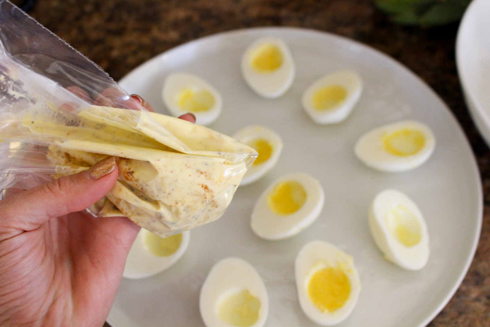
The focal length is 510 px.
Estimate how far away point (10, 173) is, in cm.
25.0
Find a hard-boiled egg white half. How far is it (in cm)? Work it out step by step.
Pixel: (399, 229)
Opposite edges: (382, 192), (418, 268)
Size in the image = √((418 - 382)² + (268 - 192)²) = 84 px
True size ≈ 5.2 cm
Distance = focal length · true size / size in the image = 510 · 5.2 / 84 = 31.6 cm
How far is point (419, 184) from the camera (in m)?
0.341
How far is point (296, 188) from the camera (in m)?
0.330
